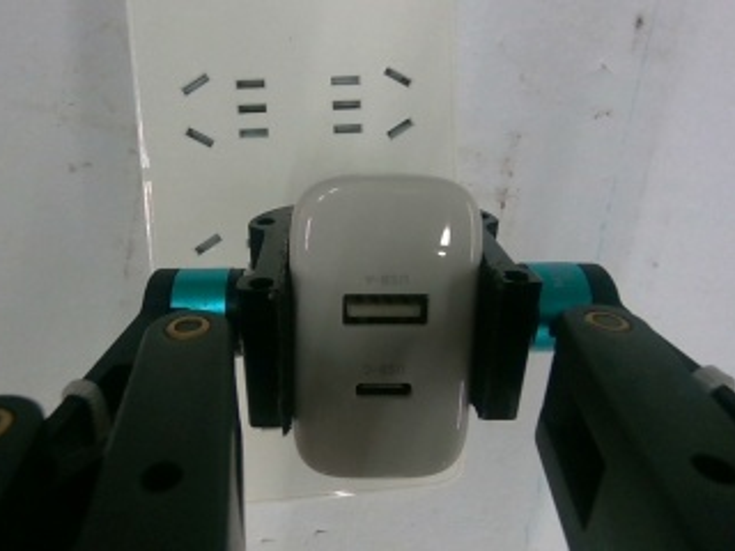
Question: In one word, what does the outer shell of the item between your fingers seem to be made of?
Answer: Plastic

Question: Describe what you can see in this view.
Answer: A two-fingered gripper with dark arms and teal parts is holding a rounded white charger with two USB ports. Behind it is a white panel with groups of slots for plugs. The surface beyond is pale and a little marked.

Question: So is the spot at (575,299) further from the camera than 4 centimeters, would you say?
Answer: Yes

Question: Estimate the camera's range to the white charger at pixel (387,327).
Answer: About 9.5 centimeters

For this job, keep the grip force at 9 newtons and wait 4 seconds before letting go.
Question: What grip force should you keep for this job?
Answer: 9 newtons

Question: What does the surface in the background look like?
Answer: It is a pale, whitish surface with some scuffs and dark marks.

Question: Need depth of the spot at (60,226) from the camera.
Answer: About 15.1 centimeters

